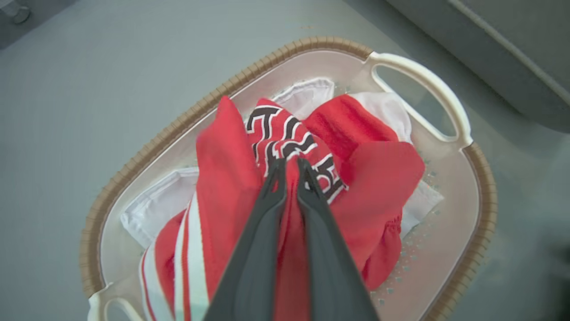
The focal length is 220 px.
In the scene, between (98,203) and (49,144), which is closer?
(98,203)

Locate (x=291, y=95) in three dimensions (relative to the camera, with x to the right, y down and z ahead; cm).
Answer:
(0.5, -6.3, 23.8)

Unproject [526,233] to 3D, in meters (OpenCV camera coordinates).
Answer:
(0.372, 0.125, 0.318)

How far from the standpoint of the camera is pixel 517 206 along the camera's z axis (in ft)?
1.075

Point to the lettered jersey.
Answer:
(276, 129)

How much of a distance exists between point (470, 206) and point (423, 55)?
310 mm

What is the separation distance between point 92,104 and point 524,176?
0.708 meters

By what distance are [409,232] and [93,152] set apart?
0.442 metres

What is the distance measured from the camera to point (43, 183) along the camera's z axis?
0.304 metres

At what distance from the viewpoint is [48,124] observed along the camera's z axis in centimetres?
32.4

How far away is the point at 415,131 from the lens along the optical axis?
0.215m

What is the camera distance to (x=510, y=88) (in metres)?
0.307

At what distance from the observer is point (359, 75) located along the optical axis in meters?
0.218

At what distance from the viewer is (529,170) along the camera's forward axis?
1.123ft

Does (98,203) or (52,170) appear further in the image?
(52,170)

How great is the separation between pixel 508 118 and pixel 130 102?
632 mm

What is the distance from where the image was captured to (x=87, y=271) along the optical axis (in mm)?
131

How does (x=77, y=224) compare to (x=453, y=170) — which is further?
(x=77, y=224)
